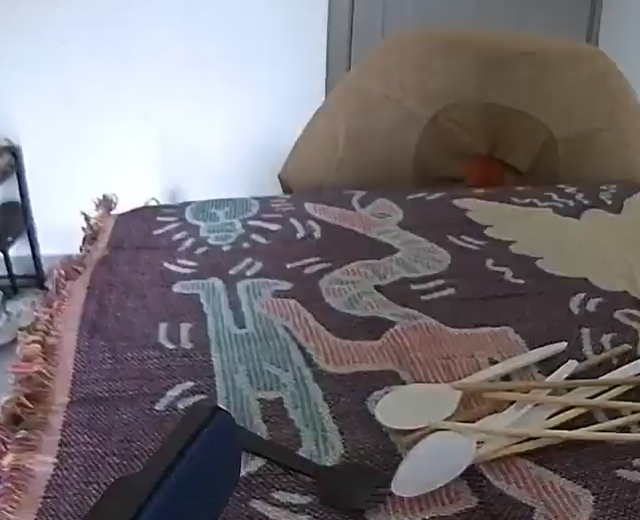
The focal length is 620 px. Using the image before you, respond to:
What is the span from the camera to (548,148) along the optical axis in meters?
0.824

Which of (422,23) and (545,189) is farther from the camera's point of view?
(422,23)

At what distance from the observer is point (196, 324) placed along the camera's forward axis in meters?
0.447

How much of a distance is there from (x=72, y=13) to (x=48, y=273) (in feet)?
2.684

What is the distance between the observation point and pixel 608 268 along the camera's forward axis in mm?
499

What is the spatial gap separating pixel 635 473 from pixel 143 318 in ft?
1.161

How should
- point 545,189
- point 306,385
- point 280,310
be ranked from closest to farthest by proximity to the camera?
point 306,385
point 280,310
point 545,189

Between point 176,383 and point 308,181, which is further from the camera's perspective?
point 308,181

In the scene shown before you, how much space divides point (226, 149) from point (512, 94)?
119.3cm

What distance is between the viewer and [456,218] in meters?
0.604

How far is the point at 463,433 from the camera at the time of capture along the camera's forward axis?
0.317 m

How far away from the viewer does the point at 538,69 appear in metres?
0.831

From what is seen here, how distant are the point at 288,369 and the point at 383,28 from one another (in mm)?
1547

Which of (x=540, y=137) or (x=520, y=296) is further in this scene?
(x=540, y=137)

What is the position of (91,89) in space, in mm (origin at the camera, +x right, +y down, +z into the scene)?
(-731, -498, 1758)

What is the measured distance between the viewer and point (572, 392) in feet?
1.138

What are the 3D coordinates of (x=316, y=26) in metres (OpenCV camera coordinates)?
(-0.035, -0.679, 1.725)

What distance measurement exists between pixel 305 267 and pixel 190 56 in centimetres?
141.1

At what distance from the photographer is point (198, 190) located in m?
1.942

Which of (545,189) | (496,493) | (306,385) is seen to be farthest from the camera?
(545,189)

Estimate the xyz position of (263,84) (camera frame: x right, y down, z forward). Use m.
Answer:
(-0.185, -0.517, 1.795)

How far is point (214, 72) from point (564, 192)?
4.420 feet

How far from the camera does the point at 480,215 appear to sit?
0.615 m
